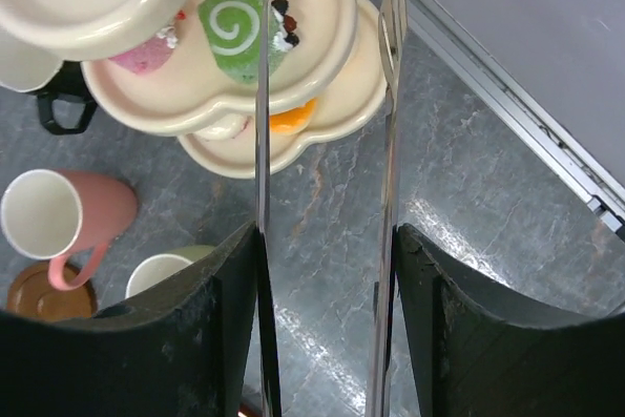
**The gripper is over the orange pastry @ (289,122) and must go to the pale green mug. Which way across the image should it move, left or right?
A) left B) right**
A) left

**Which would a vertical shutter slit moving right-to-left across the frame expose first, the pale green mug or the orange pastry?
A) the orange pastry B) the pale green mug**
A) the orange pastry

